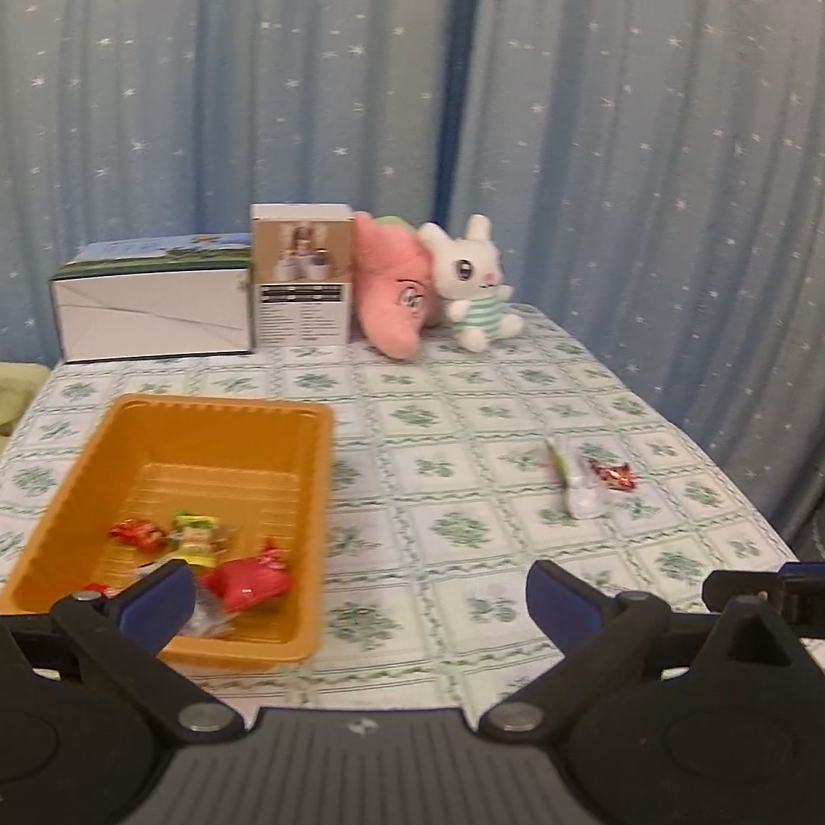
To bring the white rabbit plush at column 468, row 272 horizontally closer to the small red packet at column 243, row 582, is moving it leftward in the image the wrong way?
No.
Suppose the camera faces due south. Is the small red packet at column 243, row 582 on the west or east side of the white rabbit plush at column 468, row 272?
East.
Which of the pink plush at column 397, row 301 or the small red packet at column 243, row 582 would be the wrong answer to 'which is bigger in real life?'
The small red packet.
